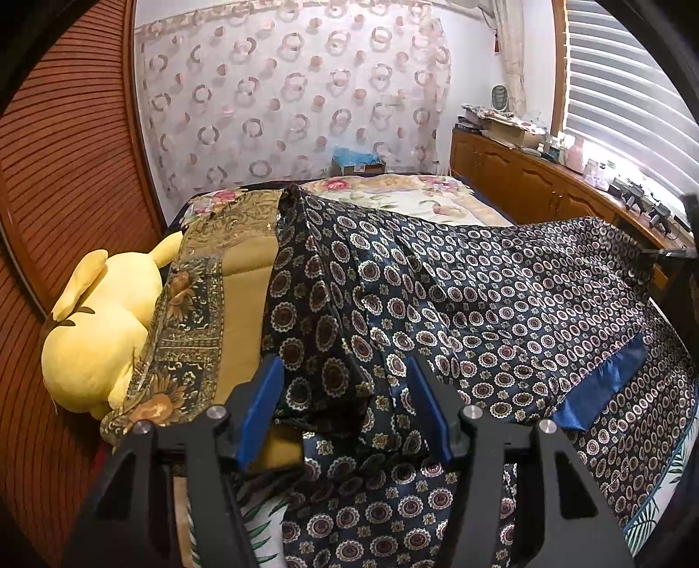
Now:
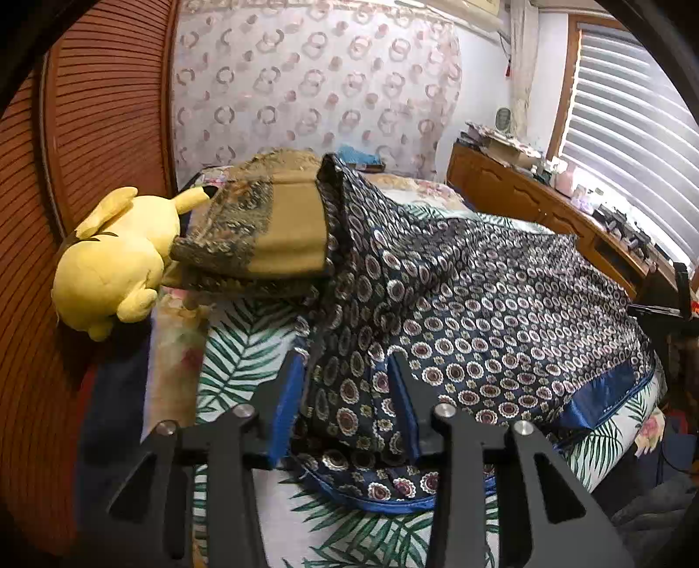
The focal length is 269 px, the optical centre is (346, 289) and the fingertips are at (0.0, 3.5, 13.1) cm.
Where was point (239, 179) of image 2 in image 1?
[181, 270]
